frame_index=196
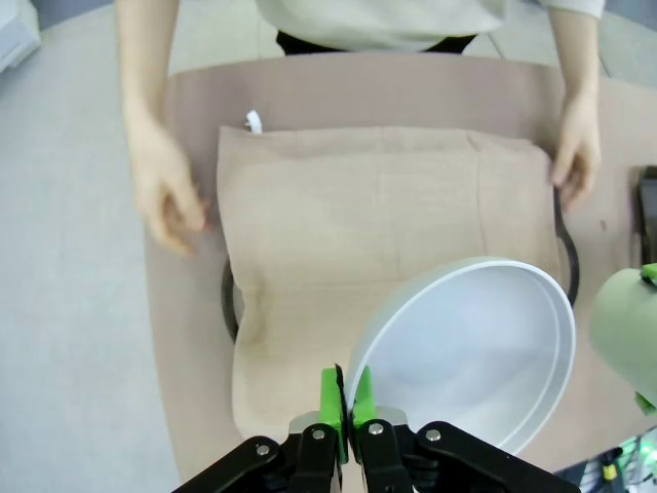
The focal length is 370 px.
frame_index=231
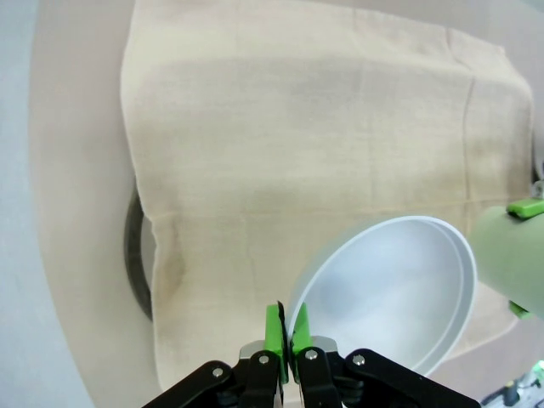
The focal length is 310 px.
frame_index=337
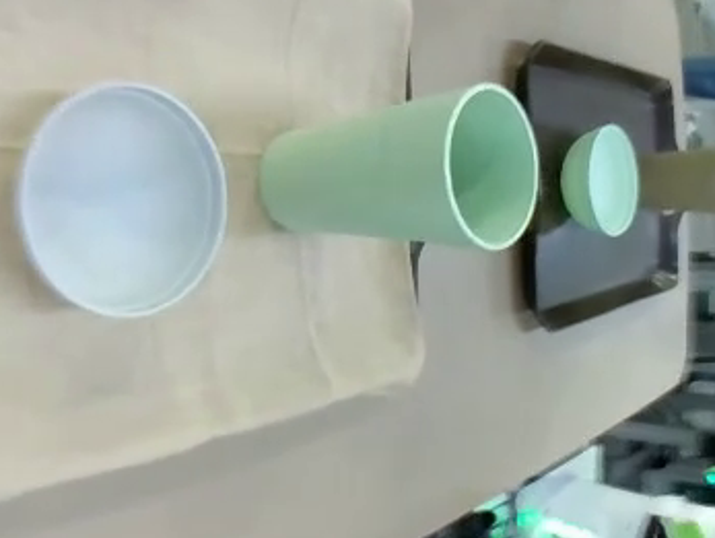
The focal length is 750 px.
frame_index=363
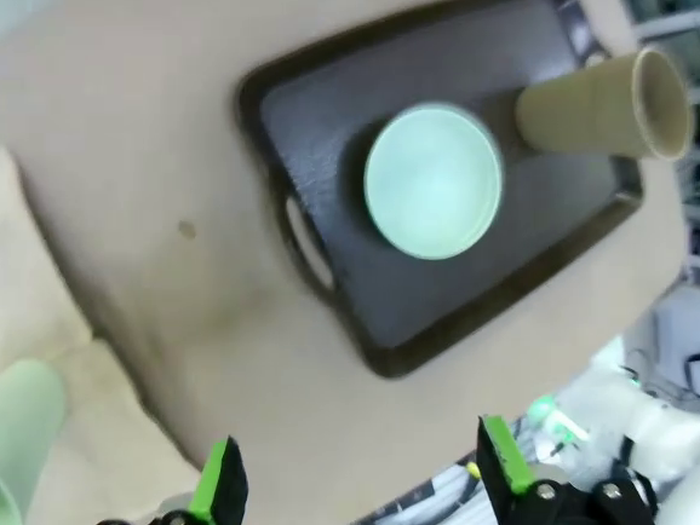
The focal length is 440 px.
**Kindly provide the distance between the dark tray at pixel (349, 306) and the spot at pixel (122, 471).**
259 millimetres

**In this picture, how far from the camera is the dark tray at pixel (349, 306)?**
400 millimetres

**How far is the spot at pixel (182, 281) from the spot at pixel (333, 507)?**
311 millimetres

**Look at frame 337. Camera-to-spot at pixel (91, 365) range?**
415 millimetres

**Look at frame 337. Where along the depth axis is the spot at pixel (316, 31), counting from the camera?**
538 millimetres

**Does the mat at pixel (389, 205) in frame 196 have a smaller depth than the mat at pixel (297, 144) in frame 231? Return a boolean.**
false

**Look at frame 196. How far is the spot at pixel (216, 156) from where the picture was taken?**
421 millimetres

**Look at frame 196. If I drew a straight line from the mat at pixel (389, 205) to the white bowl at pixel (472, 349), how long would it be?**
280 millimetres

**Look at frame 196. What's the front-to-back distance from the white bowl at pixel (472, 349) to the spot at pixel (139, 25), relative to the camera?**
134 millimetres

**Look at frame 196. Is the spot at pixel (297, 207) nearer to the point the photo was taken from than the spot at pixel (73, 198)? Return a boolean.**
true

